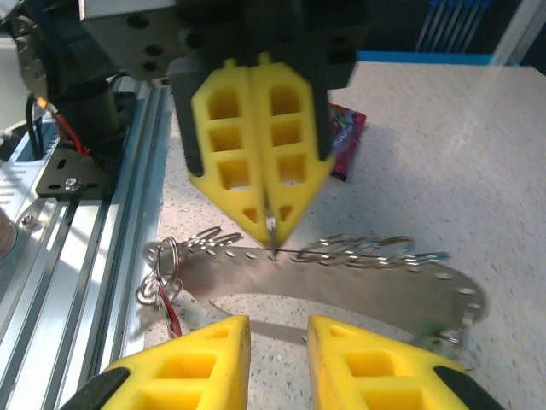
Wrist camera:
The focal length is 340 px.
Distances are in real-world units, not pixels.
How far off is the spot at pixel (46, 208) from the spot at pixel (98, 160)?
Answer:
0.072 m.
From this vantage point, how far off is the spot at pixel (18, 328)?
Answer:
0.240 m.
Depth of the spot at pixel (383, 102) from the viewer?
Answer:
0.520 m.
What's the range from the camera to the spot at pixel (316, 32)?
Answer:
0.129 m.
The spot at pixel (72, 138) — depth?
Answer:
0.354 m.
